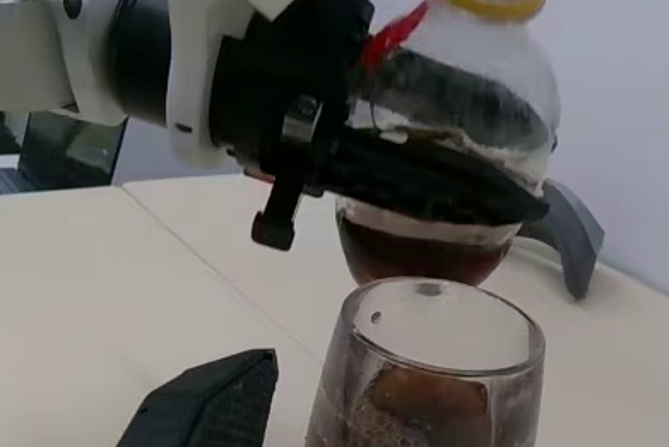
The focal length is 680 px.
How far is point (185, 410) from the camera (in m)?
0.074
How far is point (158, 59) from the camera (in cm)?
20.1
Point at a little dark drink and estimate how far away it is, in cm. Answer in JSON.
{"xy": [399, 249], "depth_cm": 22.1}
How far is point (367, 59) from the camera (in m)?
0.196
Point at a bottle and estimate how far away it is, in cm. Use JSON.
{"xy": [452, 103], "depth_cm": 19.6}
